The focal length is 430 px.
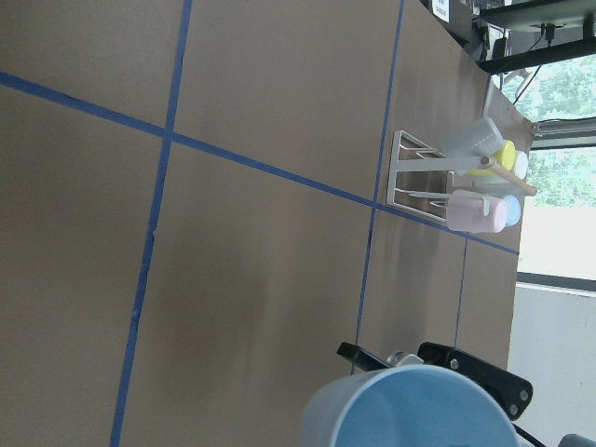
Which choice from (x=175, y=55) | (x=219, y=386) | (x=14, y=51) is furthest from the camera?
(x=219, y=386)

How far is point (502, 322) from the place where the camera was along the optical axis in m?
1.231

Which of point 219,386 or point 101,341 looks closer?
point 101,341

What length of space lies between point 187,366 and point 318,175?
1.021 feet

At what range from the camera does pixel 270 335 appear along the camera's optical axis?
0.575 m

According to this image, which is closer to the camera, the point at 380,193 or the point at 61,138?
the point at 61,138

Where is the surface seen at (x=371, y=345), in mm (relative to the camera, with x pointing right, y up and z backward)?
(126, -208, -750)

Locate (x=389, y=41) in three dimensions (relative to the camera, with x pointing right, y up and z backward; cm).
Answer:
(15.7, 31.7, -74.4)

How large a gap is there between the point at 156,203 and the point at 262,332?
0.732 ft

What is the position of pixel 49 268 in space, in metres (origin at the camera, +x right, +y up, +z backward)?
(-0.217, -0.037, -0.378)

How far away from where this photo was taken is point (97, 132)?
1.316 feet

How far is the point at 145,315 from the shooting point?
445 mm

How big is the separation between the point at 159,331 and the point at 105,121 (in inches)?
8.63

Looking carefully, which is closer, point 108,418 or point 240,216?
point 108,418

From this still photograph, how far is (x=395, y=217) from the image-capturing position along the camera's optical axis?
78.7cm

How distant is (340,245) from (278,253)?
0.437 ft

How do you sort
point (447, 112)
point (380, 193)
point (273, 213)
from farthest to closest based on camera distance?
point (447, 112) → point (380, 193) → point (273, 213)

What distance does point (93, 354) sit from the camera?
0.409m

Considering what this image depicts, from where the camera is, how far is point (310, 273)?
628 millimetres

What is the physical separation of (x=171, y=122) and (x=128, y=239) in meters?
0.130

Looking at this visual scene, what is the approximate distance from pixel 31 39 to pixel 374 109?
19.94 inches

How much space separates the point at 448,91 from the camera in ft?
3.004

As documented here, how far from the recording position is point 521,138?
1.272 m
